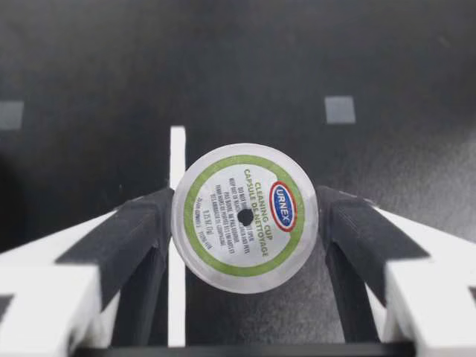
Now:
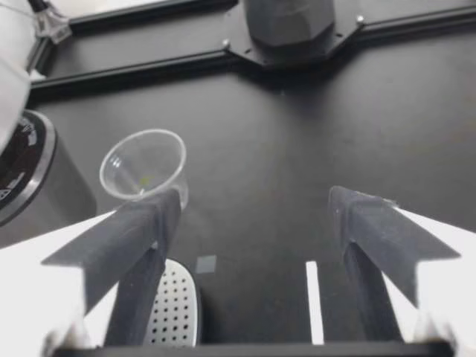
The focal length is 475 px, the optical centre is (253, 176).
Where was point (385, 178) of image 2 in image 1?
[303, 7]
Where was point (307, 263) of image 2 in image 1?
[171, 128]
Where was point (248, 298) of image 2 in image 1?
[73, 176]
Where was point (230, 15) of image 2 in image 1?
out of view
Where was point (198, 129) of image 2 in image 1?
out of view
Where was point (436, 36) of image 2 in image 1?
out of view
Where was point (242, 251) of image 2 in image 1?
[70, 98]
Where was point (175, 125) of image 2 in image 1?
out of view
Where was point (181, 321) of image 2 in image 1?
out of view
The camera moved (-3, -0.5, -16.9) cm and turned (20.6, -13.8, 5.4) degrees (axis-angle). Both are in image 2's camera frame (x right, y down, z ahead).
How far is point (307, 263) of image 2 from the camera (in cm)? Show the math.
Same point in image 1: (171, 128)
Lens distortion: small
Corrected for the turn = (171, 128) rotated by (-20.6, 13.8, -5.4) degrees = (291, 305)
Shift in y = 305 - 263 = 42 px
Pixels from centre = 305 - 176 = 129 px
Depth = (focal length · move down - pixels from centre · move ahead) / shift = (475 · (-0.5) - 129 · (-16.9)) / 42 = (-237.5 - (-2180.1)) / 42 = 1942.6 / 42 = 46.3 cm
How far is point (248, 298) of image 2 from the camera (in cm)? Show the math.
Same point in image 1: (73, 176)
Lens distortion: small
Corrected for the turn = (73, 176) rotated by (-20.6, 13.8, -5.4) degrees = (197, 362)
Shift in y = 362 - 298 = 64 px
Pixels from centre = 362 - 176 = 186 px
Depth = (focal length · move down - pixels from centre · move ahead) / shift = (475 · (-0.5) - 186 · (-16.9)) / 64 = (-237.5 - (-3143.4)) / 64 = 2905.9 / 64 = 45.4 cm
